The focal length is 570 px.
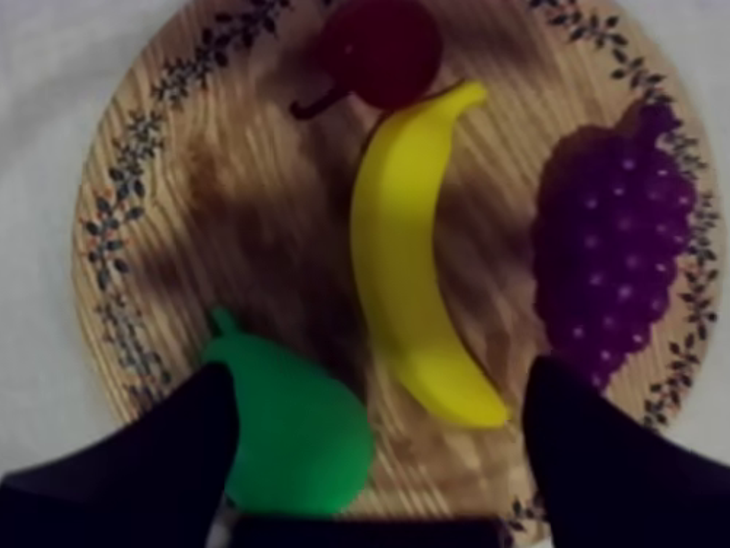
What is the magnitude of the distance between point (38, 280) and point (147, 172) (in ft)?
0.23

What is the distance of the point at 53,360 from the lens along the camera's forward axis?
0.23 meters

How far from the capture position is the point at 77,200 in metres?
0.21

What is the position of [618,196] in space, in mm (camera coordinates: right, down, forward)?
(97, -30, 200)

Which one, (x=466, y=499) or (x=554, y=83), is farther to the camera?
(x=466, y=499)

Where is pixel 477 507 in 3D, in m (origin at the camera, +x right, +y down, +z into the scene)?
(0.054, 0.114, 0.256)

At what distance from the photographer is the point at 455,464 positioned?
0.26 meters

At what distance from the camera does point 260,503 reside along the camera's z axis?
19.4 cm

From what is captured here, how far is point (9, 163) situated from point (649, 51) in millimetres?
298

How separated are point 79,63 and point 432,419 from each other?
22.3 cm

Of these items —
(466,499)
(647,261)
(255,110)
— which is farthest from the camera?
(466,499)

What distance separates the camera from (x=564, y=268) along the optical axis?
217 mm

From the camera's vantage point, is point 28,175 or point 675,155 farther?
point 675,155

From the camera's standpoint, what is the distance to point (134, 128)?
0.21 m

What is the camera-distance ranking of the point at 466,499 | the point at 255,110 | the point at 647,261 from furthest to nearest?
1. the point at 466,499
2. the point at 255,110
3. the point at 647,261

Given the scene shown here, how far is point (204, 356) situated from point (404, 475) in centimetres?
10.8

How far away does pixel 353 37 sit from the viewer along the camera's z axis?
0.629 ft

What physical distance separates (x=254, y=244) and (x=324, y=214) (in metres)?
0.03

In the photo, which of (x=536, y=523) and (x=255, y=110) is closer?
(x=255, y=110)

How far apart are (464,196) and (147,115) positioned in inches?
5.42

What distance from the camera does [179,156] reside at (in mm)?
219

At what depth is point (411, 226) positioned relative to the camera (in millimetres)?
204

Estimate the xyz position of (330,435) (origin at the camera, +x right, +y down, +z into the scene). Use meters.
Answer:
(-0.013, 0.057, 0.197)
